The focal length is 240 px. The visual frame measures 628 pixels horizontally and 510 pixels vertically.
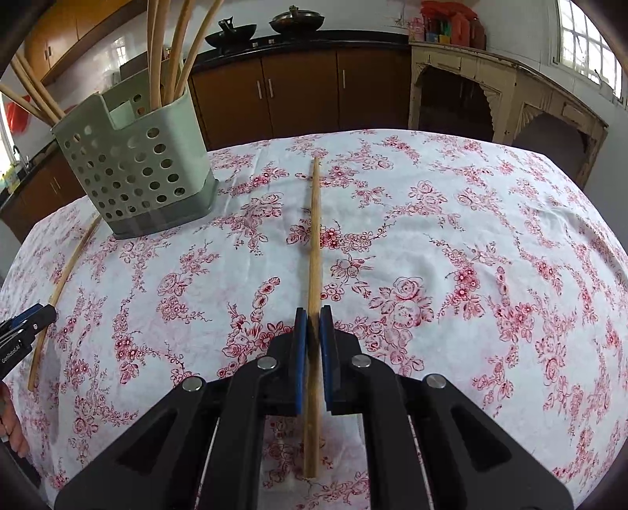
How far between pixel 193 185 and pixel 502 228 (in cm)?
27.1

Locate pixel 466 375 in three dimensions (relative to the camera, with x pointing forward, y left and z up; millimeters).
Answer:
(99, -82, -64)

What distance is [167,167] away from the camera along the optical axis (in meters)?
0.157

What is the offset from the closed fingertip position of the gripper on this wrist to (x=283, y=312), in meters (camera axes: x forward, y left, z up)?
(0.005, 0.018, 0.004)

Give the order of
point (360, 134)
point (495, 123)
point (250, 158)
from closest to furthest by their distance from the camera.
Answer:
point (250, 158), point (360, 134), point (495, 123)

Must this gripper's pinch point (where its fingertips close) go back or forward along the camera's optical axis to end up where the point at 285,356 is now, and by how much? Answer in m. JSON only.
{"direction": "back", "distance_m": 0.045}

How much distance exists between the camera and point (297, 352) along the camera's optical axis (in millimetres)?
84

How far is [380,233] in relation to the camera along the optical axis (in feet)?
0.560

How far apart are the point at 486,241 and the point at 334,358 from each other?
15.9cm

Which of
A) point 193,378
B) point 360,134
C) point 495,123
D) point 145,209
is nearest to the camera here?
point 193,378

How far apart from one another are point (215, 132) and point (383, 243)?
1361 mm

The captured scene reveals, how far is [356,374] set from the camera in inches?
2.87

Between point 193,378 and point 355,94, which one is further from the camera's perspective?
point 355,94

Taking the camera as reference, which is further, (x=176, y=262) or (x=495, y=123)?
(x=495, y=123)

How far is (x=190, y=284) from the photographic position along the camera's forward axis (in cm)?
15.1

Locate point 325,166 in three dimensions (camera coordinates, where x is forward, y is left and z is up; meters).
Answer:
(0.237, -0.012, 0.090)

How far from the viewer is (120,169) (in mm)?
140

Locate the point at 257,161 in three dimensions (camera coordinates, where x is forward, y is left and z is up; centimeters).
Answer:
(25.5, 6.4, 10.6)

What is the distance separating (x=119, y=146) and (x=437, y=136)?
36.9 centimetres

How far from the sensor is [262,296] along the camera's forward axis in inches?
5.61

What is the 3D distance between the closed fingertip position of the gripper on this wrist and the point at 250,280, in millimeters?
51

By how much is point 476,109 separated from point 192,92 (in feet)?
5.232

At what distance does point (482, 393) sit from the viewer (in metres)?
0.090

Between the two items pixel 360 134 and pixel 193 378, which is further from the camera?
pixel 360 134

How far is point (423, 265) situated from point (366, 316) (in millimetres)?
54

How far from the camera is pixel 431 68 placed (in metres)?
0.775

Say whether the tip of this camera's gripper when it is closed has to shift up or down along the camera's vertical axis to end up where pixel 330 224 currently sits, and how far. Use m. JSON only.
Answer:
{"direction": "up", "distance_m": 0.059}
